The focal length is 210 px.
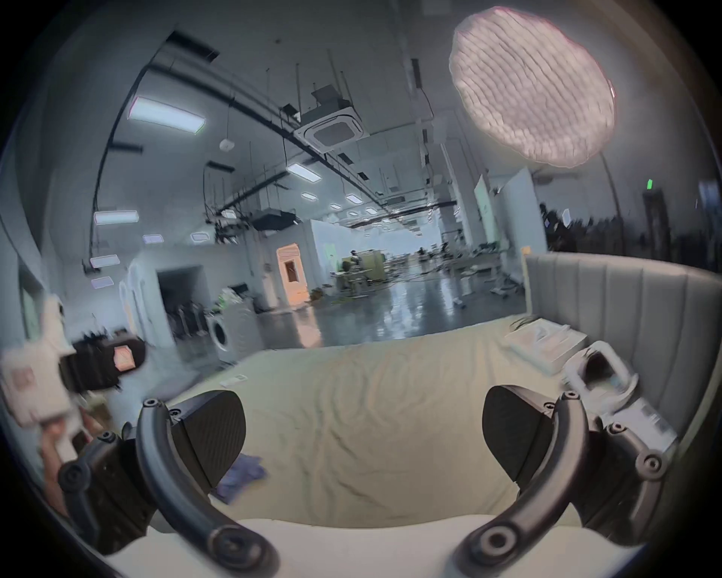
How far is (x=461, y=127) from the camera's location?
4.776 metres

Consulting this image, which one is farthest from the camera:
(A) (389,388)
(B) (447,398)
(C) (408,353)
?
(C) (408,353)

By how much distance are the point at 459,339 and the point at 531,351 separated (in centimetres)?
42.4

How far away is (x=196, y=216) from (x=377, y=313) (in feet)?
23.897

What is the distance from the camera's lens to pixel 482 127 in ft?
2.792

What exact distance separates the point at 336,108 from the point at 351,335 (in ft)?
11.395

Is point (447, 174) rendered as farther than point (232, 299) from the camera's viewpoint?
Yes

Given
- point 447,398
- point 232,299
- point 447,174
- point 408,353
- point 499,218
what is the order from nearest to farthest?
point 447,398 < point 408,353 < point 232,299 < point 499,218 < point 447,174

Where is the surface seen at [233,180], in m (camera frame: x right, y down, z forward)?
(-4.493, -3.812, 6.052)

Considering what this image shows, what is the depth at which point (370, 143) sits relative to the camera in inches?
241.75

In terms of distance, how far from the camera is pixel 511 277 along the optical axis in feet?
12.323

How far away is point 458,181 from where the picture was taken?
5.123 m

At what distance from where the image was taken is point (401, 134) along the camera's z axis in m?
5.729

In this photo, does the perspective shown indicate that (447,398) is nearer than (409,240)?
Yes

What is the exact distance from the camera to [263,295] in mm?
7542

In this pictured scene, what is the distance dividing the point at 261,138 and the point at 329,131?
3.226 meters

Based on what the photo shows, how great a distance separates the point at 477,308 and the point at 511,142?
2410 mm

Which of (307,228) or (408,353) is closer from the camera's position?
(408,353)

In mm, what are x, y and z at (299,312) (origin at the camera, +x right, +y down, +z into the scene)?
(-1771, 677, 5980)

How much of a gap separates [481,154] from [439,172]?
1.651 metres

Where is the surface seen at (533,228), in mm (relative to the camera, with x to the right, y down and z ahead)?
(2289, -806, 2174)

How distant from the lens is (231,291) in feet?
9.926

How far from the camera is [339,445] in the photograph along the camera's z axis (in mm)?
498
